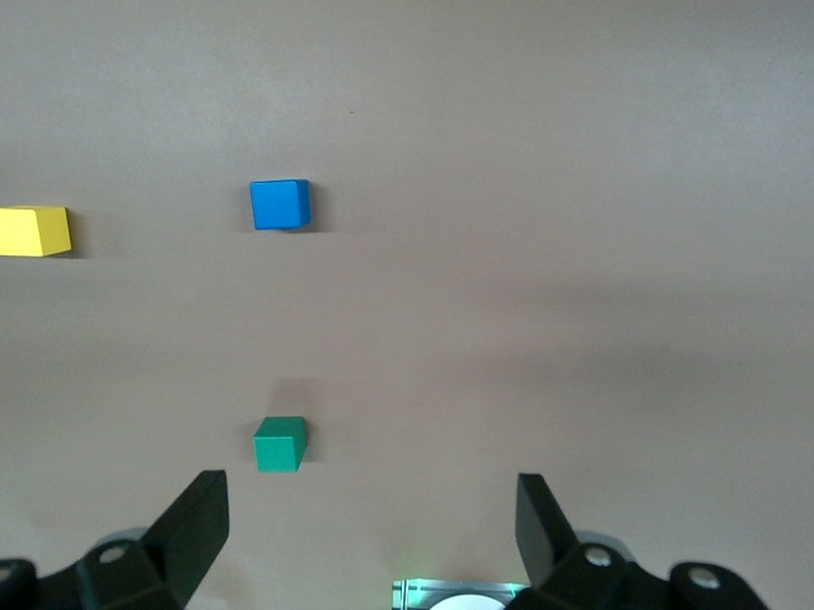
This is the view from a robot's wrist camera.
[request] Shove the yellow block at (34, 230) away from the blue block at (280, 203): does it go right or left in this picture?
[reply] Left
[request] Is this statement false or true: the blue block at (280, 203) is not to the right of the yellow block at (34, 230)?
[reply] False
